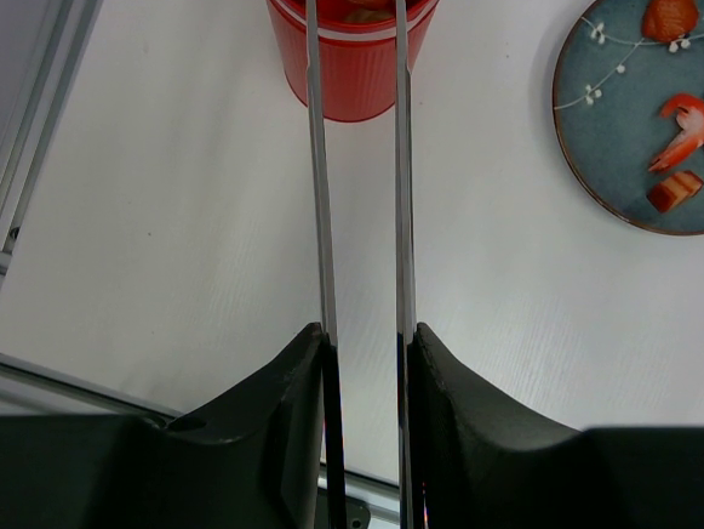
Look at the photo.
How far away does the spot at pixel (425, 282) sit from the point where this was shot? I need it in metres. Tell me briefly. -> It's about 0.387 meters away.
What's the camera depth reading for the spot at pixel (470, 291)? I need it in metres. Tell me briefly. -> It's 0.387 meters away.
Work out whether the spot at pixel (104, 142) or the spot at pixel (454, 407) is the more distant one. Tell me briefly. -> The spot at pixel (104, 142).
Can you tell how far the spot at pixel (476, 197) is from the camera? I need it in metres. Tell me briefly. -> Estimated at 0.389 meters.
